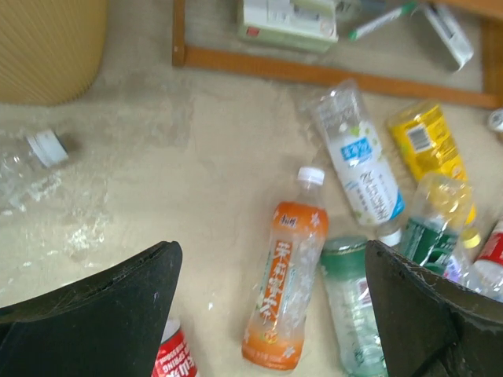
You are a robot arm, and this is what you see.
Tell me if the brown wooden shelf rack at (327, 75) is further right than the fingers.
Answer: Yes.
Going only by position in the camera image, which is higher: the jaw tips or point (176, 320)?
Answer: The jaw tips.
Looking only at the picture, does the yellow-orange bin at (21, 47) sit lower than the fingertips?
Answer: No.
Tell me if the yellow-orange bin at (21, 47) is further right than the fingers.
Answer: No.
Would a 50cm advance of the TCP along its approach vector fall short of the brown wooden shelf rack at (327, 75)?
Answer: No.
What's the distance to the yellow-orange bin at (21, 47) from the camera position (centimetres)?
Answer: 21.7
